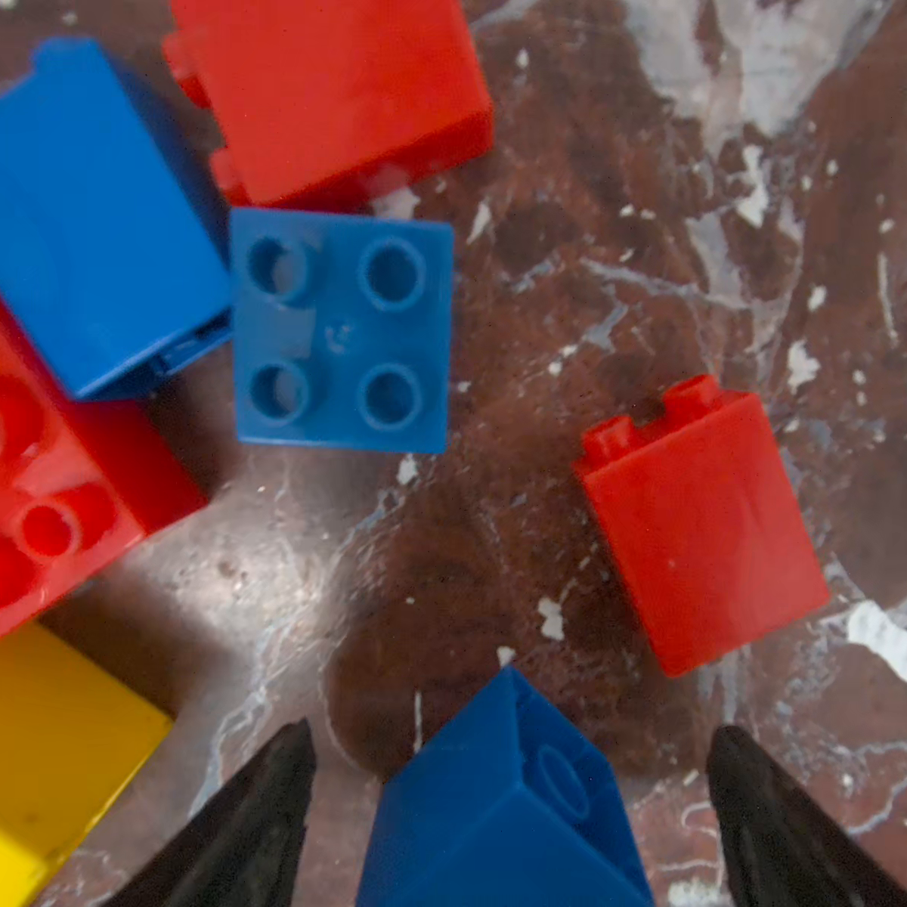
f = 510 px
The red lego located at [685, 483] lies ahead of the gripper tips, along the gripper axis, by 0.5 inches.
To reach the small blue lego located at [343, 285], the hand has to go left.
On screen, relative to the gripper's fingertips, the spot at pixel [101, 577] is higher.
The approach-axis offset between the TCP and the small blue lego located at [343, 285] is 0.6 inches.
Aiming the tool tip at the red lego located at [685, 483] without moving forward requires 1.2 inches to the right and 1.8 inches up.
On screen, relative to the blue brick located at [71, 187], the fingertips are lower.
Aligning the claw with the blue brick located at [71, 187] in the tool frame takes 2.4 inches to the left and 3.4 inches up.
